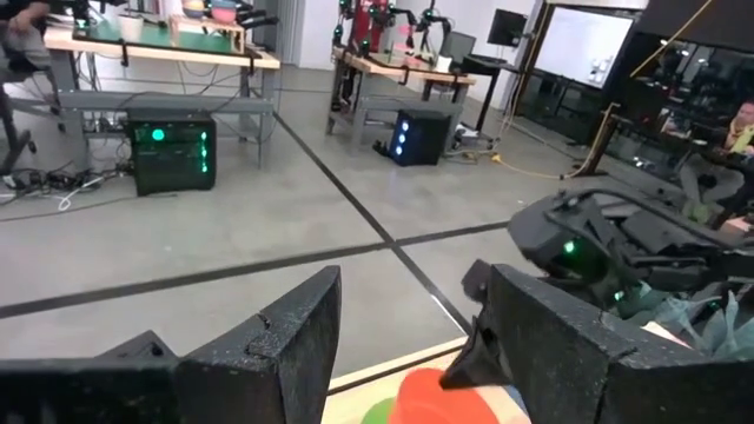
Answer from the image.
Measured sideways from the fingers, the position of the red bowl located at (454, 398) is 6.7 centimetres right.
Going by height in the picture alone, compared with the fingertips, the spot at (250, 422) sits lower.
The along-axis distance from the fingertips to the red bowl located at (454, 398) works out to 21.6 centimetres.
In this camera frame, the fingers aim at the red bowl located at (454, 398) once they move down.
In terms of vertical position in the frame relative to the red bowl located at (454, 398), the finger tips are further up.
